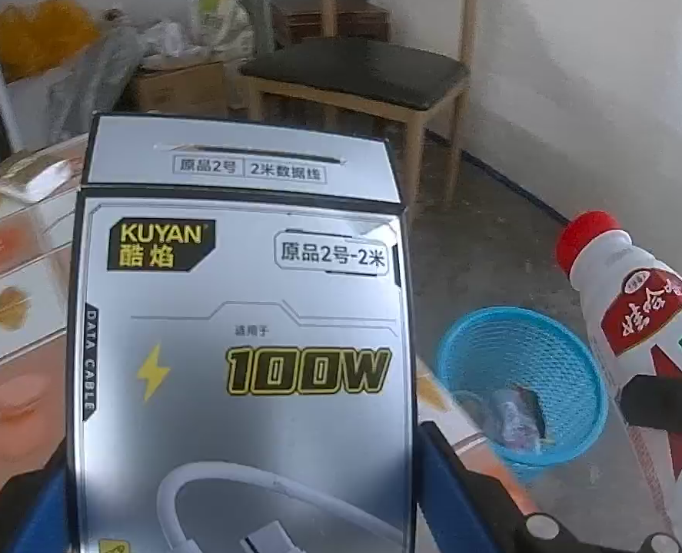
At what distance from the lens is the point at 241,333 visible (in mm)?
101

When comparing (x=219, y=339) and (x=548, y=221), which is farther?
(x=548, y=221)

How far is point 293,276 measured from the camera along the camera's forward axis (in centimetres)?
10.9

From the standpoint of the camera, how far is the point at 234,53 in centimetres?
155.9

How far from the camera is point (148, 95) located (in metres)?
1.30

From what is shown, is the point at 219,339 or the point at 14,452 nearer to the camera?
the point at 219,339

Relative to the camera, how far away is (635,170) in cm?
98.3

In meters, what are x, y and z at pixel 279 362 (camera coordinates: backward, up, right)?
(-0.102, -0.019, -0.013)

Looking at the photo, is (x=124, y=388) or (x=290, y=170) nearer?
(x=124, y=388)

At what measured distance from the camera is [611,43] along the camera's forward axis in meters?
0.91

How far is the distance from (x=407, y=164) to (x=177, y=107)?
906 mm

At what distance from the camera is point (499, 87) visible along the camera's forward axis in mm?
1244

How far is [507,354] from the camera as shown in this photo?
2.275 ft

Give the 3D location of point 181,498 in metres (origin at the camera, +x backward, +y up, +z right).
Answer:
(-0.085, -0.046, -0.031)

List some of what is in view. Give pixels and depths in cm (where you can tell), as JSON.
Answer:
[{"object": "red cap", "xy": [587, 236]}, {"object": "tall silver cardboard data-cable box", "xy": [244, 408]}, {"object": "dark seat", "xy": [371, 71], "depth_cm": 86.9}, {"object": "round blue mesh wastebasket", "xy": [517, 389]}]

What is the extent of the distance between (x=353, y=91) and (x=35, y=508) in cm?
82.3

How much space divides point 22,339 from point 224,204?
0.778 ft

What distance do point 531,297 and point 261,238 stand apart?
3.270ft
